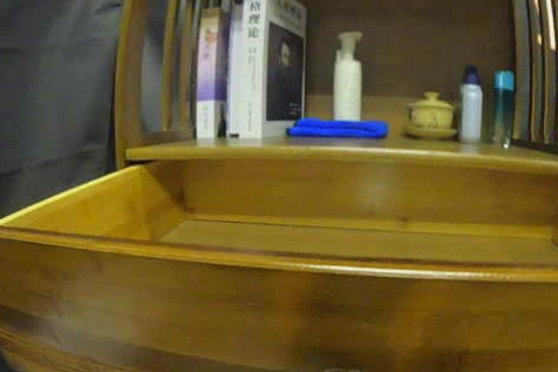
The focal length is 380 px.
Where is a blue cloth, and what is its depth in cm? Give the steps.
Location: (312, 126)
Opposite edges: (293, 126), (387, 130)
Span in pixels = sqrt((387 - 293)^2 + (130 - 126)^2) = 94 px
Actual span: about 13.7 cm
Distance from the camera = focal length * actual span / span in pixels = 380 * 13.7 / 94 = 55.4 cm
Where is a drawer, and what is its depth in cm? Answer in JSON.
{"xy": [165, 331], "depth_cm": 17.0}
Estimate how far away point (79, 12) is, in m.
0.71
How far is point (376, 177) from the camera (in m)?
0.45
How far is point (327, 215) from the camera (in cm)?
47.0
